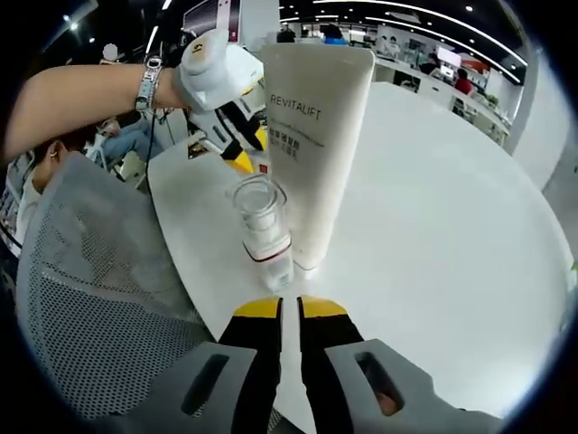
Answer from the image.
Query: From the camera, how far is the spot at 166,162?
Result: 33.7 cm.
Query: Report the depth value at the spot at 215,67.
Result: 10.8 cm.
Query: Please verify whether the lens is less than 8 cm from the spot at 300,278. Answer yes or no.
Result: No.
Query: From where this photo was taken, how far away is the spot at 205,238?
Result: 21.9 cm.
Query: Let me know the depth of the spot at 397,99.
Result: 55.9 cm.
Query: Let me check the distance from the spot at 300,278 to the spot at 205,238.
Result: 12.5 cm.
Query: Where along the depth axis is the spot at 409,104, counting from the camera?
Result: 53.9 cm.
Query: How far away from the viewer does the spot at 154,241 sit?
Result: 21.9 cm.
